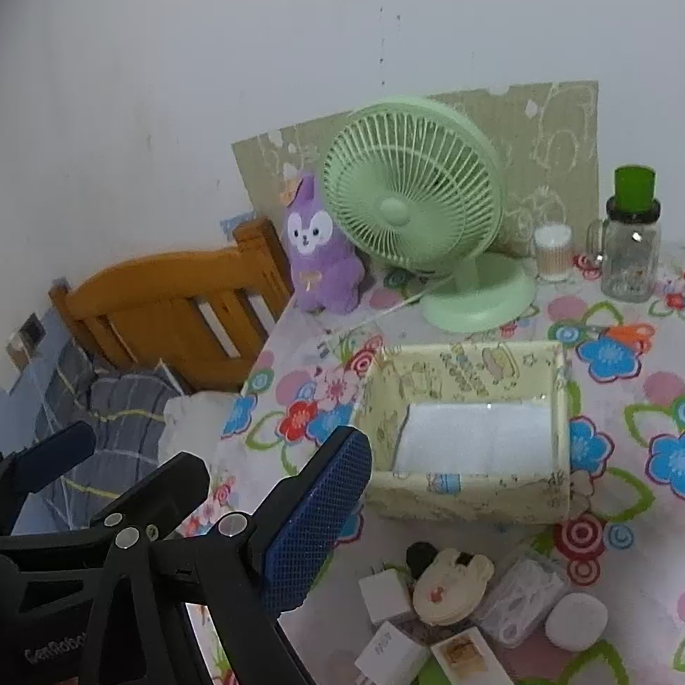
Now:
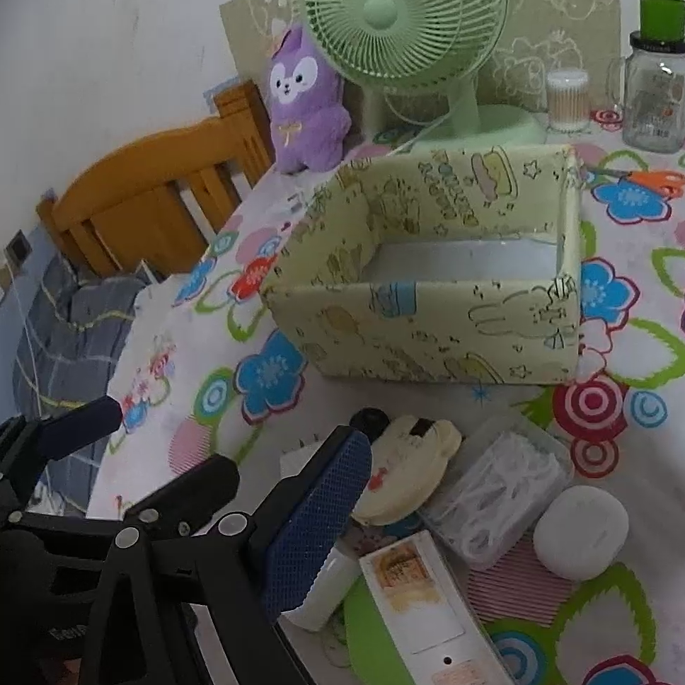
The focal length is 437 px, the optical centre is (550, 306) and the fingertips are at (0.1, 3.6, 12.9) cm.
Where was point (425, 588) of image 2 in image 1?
[478, 662]
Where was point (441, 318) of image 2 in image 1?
[477, 495]
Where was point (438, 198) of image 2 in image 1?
[456, 377]
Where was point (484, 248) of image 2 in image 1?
[493, 411]
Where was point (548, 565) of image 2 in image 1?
[555, 643]
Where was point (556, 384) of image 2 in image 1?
[555, 523]
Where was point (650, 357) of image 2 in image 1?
[622, 498]
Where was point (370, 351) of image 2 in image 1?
[422, 507]
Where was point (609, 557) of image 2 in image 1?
[596, 636]
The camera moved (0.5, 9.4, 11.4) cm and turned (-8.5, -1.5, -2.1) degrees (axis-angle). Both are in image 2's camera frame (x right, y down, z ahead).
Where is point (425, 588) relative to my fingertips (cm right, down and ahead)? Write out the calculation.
Match in image 1: (478, 662)
Lens distortion: too large to triangulate
Estimated depth ≈ 18.0 cm
Right of the camera ≈ -6.3 cm
Down from the camera ≈ 14.2 cm
From the fingertips = (right, down, depth) − fingertips = (-6.3, 14.2, 18.0) − (0.1, 3.6, 12.9) = (-6.4, 10.6, 5.1) cm
Between the fingers? no
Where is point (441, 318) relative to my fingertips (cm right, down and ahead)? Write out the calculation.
Match in image 1: (477, 495)
Lens distortion: too large to triangulate
Estimated depth ≈ 23.4 cm
Right of the camera = (x − centre x) × depth ÷ focal length = (441 − 550) × 23.4 ÷ 437 = -5.8 cm
Down from the camera = (y − centre y) × depth ÷ focal length = (318 − 306) × 23.4 ÷ 437 = 0.6 cm
From the fingertips = (right, down, depth) − fingertips = (-5.8, 0.6, 23.4) − (0.1, 3.6, 12.9) = (-5.9, -3.0, 10.5) cm
Between the fingers? no
